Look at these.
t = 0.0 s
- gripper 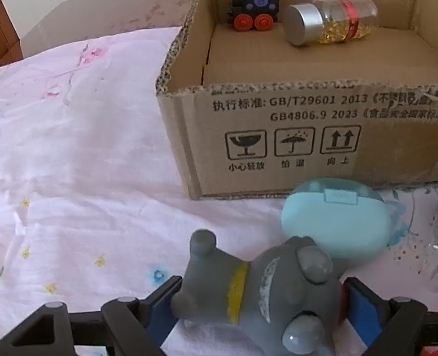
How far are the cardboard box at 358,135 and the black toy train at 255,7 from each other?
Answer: 21.5 centimetres
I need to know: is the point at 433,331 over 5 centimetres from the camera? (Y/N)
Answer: Y
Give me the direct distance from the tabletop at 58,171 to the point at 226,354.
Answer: 17.0 centimetres
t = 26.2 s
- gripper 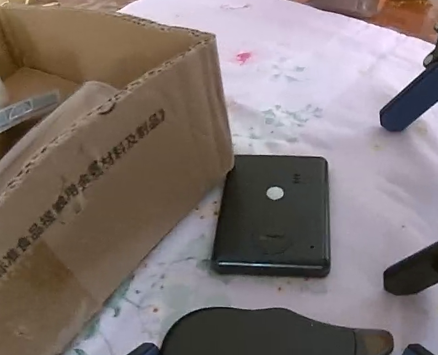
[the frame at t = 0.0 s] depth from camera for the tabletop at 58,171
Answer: 22.3 centimetres
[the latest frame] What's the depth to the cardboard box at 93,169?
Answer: 13.2 centimetres
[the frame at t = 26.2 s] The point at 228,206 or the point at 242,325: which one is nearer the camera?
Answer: the point at 242,325
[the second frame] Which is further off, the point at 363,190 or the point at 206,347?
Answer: the point at 363,190
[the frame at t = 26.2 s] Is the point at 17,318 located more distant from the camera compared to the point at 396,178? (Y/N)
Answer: N
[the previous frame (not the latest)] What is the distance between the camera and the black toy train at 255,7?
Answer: 30.6 centimetres
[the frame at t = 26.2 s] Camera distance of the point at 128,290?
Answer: 17.2 centimetres
